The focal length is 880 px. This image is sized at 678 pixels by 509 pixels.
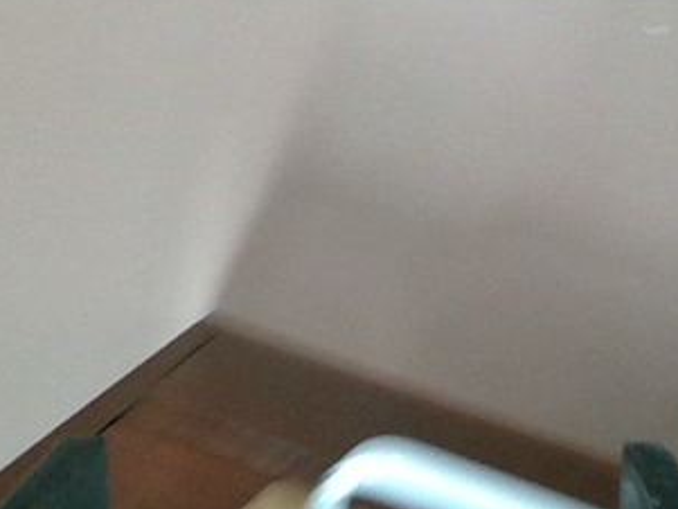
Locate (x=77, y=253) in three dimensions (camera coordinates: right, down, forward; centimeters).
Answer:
(-13.1, -0.2, 45.7)

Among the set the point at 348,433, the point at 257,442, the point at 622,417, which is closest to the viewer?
the point at 257,442

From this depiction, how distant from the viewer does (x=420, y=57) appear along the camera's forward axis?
1.320ft

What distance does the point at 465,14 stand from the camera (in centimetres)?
39.4

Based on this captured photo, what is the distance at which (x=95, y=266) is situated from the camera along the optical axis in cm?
45.6

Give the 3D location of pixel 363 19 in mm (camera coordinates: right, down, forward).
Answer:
(12, -111, 404)

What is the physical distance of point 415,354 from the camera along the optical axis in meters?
0.432

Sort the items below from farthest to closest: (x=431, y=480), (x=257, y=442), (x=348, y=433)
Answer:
(x=348, y=433) > (x=257, y=442) > (x=431, y=480)

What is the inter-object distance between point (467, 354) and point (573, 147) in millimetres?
112

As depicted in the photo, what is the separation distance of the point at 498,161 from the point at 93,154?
20.1cm

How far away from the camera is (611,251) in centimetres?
40.2

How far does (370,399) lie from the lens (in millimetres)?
402

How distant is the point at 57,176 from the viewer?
1.478 feet

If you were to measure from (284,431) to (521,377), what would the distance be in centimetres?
13.2

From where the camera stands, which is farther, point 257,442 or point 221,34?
point 221,34

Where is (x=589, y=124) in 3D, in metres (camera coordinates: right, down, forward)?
(0.116, -0.060, 0.392)

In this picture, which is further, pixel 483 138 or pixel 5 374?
pixel 5 374

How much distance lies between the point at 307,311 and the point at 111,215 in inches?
4.32

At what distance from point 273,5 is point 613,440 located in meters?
0.265

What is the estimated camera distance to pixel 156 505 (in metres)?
0.279

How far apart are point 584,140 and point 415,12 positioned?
99mm

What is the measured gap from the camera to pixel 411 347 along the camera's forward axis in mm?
432

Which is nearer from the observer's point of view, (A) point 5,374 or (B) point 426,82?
(B) point 426,82
